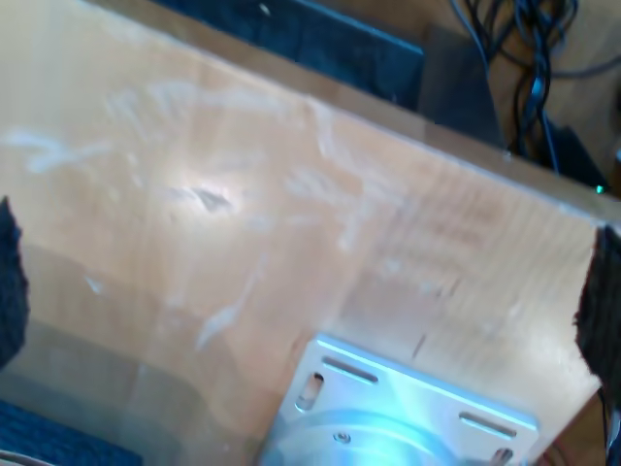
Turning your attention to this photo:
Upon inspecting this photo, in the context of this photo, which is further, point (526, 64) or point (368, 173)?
point (526, 64)

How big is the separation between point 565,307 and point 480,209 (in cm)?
6.5

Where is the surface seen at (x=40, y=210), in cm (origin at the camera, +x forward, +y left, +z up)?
(30.4, 14.1, 1.1)

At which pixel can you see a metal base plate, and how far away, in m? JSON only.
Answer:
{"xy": [408, 409], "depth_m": 0.305}

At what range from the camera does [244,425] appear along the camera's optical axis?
34.5 centimetres

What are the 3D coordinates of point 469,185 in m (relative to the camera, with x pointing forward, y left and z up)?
(0.262, -0.067, 0.020)

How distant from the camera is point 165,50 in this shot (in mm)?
259

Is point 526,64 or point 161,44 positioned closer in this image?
point 161,44

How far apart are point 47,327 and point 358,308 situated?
179mm

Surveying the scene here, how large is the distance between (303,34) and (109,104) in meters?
0.447

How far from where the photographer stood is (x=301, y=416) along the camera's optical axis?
0.308 m

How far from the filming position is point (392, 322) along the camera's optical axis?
11.76 inches

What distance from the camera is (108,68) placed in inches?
10.48

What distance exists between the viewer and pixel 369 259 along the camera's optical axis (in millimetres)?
286

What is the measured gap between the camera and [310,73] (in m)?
0.283

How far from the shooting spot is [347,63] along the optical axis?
683 mm

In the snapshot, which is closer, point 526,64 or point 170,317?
point 170,317

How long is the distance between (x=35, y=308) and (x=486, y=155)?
10.06 inches
